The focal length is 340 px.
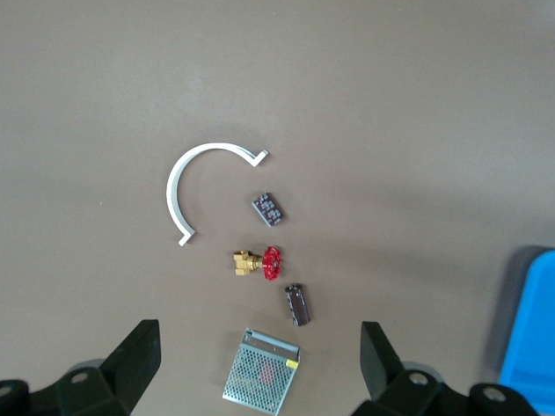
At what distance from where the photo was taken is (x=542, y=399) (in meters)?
0.535

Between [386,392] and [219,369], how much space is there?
0.569 meters

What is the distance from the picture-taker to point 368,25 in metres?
0.484

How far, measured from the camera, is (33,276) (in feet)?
1.966

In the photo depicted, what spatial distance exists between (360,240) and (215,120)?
0.961ft

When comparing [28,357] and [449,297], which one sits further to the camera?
[28,357]

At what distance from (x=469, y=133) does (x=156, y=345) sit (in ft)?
1.684

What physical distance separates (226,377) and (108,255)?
0.974 ft

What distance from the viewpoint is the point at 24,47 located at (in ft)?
1.744

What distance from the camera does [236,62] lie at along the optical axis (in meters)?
0.508

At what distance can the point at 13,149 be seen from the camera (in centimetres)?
56.2

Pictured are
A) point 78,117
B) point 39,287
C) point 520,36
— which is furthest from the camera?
point 39,287

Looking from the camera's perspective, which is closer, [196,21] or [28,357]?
[196,21]

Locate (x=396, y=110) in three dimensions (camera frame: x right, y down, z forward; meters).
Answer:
(0.175, -0.144, 0.500)

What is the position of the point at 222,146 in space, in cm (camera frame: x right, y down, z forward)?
(-8.1, -9.2, 51.2)

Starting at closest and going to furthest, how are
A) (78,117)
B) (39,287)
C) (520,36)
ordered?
(520,36), (78,117), (39,287)

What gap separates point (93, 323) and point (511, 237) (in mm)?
713

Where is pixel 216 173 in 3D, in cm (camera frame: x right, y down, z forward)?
(-9.5, -5.4, 54.0)

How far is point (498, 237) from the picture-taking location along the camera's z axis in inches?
20.40

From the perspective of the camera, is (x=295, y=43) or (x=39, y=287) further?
(x=39, y=287)

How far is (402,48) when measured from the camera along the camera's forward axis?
1.591ft

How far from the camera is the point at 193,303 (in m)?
0.582

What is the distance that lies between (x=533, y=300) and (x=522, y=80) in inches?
13.18
